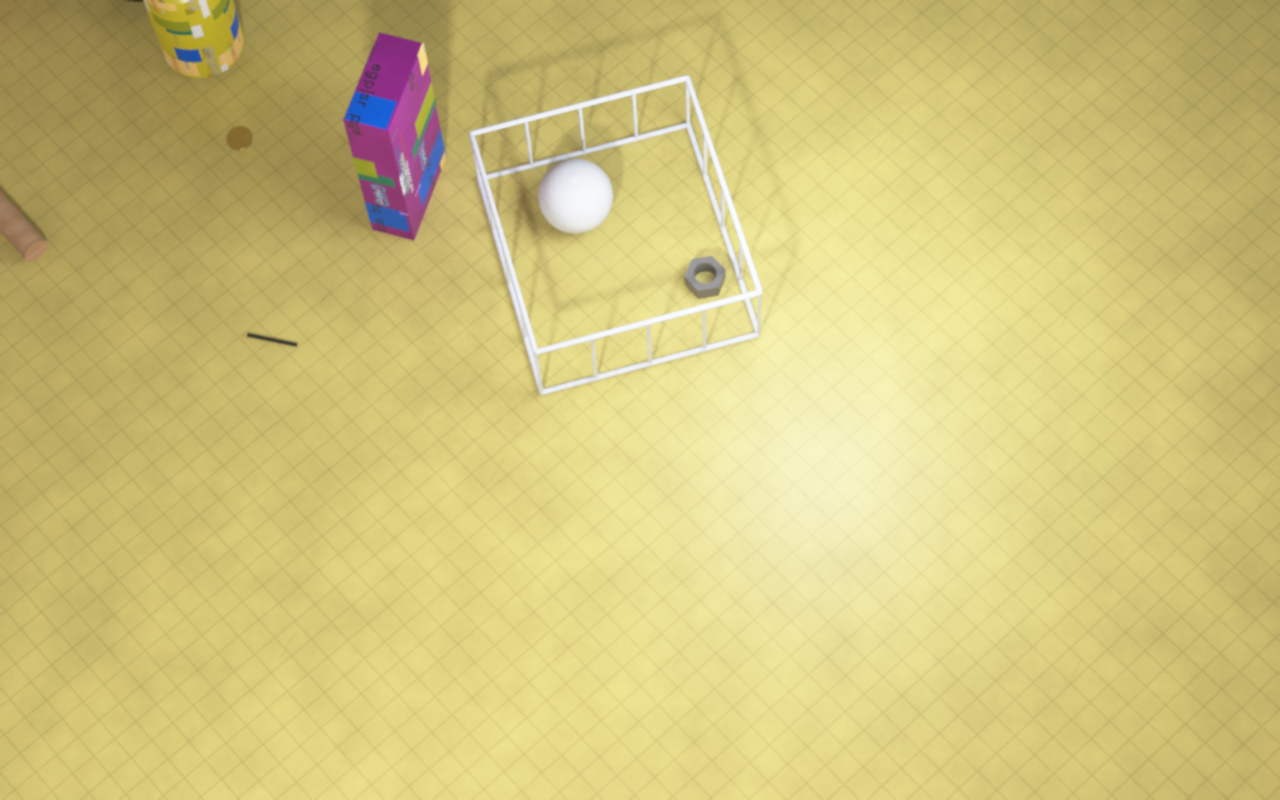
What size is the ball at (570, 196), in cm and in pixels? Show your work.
Actual size ≈ 6.5 cm
Opposite edges: (538, 196), (612, 196)
Apparent size = 612 - 538 = 74 px
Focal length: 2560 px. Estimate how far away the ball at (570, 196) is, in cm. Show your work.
Depth = focal length * actual size / apparent size = 2560 * 6.5 / 74 = 224.9 cm
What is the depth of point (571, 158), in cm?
233.4
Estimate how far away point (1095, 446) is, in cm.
220.1
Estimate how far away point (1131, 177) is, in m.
2.309
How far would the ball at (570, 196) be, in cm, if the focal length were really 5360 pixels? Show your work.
Depth = focal length * actual size / apparent size = 5360 * 6.5 / 74 = 470.8 cm
